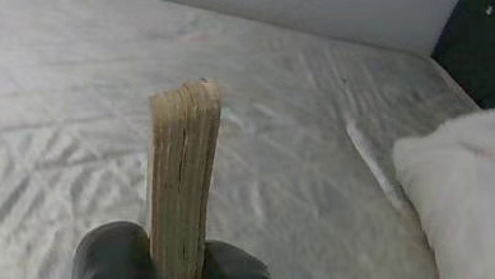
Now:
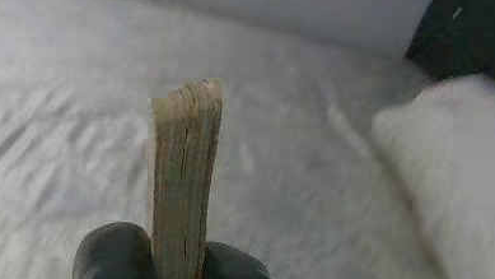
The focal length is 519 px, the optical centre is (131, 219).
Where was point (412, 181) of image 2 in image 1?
[431, 232]
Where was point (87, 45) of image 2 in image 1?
[94, 66]
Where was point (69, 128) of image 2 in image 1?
[72, 179]
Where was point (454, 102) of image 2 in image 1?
[479, 146]
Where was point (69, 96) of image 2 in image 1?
[74, 136]
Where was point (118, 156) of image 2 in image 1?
[123, 211]
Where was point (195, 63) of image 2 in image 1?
[207, 80]
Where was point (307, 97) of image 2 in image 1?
[324, 116]
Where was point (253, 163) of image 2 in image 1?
[264, 210]
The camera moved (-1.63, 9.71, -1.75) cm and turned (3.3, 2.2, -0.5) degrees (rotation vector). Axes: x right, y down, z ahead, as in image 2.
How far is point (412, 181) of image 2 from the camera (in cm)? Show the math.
In image 1: (431, 232)
Lens distortion: small
With the camera's turn undone = (431, 232) rotated by (-3.3, -2.2, 0.5) degrees = (406, 264)
Parallax in y = 264 - 181 = 83 px
Pixels from centre = 264 - 219 = 45 px
Depth = (focal length * move down - pixels from centre * move ahead) / parallax = (519 * 9.71 - 45 * (-1.75)) / 83 = (5039.49 - (-78.75)) / 83 = 5118.24 / 83 = 61.7 cm
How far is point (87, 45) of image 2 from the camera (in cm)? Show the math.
In image 1: (94, 66)
Lens distortion: small
With the camera's turn undone = (94, 66) rotated by (-3.3, -2.2, 0.5) degrees = (76, 97)
Parallax in y = 97 - 45 = 52 px
Pixels from centre = 97 - 219 = -122 px
Depth = (focal length * move down - pixels from centre * move ahead) / parallax = (519 * 9.71 - (-122) * (-1.75)) / 52 = (5039.49 - 213.5) / 52 = 4825.99 / 52 = 92.8 cm
